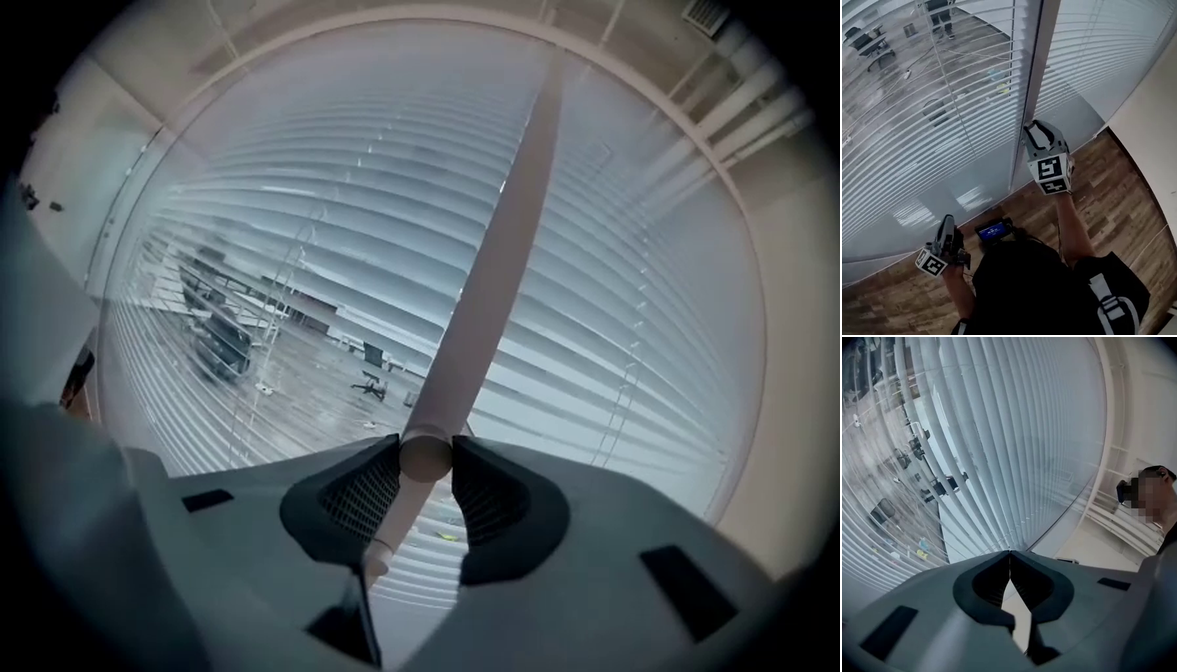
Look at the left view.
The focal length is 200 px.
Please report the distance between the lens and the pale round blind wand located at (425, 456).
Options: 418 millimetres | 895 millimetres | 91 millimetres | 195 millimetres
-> 91 millimetres
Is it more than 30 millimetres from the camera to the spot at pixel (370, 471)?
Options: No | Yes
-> Yes
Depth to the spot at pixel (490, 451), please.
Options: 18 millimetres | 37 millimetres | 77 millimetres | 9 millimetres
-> 77 millimetres
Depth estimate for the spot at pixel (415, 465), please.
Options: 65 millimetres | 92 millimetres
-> 92 millimetres
